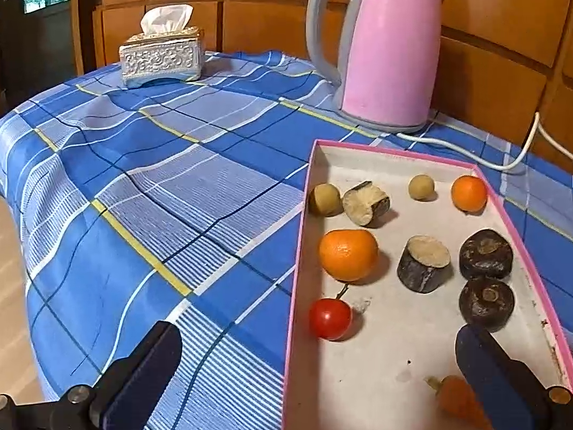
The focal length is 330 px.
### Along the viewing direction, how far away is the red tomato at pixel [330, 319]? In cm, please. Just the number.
19

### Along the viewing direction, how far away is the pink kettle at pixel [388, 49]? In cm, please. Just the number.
37

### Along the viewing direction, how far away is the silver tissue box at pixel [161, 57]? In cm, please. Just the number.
53

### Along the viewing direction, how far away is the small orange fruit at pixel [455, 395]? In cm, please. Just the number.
16

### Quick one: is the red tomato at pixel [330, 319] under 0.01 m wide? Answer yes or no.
No

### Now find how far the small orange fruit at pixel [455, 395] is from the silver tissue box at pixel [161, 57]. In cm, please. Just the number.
68

